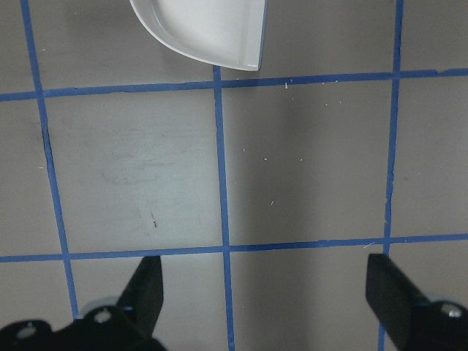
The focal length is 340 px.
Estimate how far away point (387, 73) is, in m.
0.454
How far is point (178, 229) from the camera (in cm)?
50.1
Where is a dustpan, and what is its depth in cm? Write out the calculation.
Pixel: (215, 32)
Edge pixels: (153, 35), (262, 35)
Size in pixels = 262 - 153 = 109 px
Physical size: about 13.8 cm
Distance from the camera = focal length * physical size / size in pixels = 340 * 13.8 / 109 = 43.0 cm
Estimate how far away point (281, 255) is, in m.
0.513
